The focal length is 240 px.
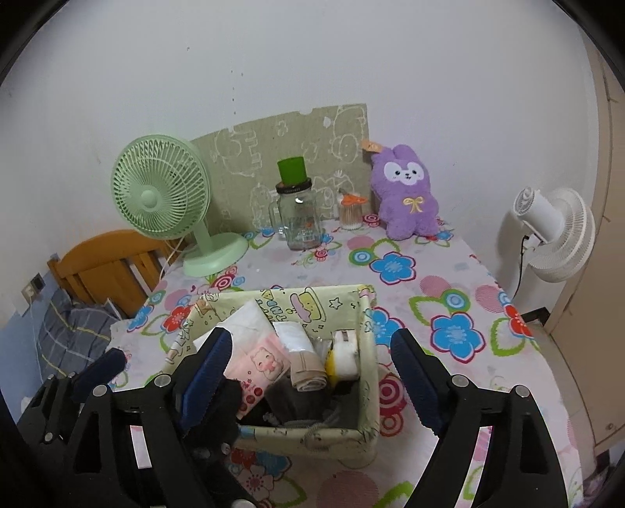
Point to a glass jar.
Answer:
(298, 218)

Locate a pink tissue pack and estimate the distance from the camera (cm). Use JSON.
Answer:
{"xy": [261, 367], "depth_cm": 21.2}

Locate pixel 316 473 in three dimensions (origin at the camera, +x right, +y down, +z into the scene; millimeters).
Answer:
(6, 197, 169)

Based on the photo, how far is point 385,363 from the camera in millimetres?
260

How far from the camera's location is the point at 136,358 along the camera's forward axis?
0.316 m

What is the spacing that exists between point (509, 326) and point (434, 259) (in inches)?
7.40

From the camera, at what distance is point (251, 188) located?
0.569 metres

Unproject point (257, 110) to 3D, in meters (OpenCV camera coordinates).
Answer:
(-0.121, -0.358, 0.456)

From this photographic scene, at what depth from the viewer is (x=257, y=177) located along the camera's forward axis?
1.815ft

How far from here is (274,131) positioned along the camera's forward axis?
48.8 centimetres

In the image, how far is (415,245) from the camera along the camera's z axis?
447 mm

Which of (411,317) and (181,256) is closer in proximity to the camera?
(411,317)

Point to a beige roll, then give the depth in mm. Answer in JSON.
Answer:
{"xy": [308, 374], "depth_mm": 185}

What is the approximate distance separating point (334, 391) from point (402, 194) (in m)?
0.393

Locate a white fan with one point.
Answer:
(554, 230)

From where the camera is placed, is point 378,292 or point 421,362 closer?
point 421,362

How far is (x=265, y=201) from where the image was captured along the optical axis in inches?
23.15

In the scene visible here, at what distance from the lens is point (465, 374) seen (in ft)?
0.711

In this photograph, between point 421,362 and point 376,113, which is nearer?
point 421,362

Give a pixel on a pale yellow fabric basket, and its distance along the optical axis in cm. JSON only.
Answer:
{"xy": [367, 374], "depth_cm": 16.1}

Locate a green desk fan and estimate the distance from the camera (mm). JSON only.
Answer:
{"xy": [163, 195], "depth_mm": 343}

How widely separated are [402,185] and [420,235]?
0.110 m

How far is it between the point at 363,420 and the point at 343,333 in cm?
8.7
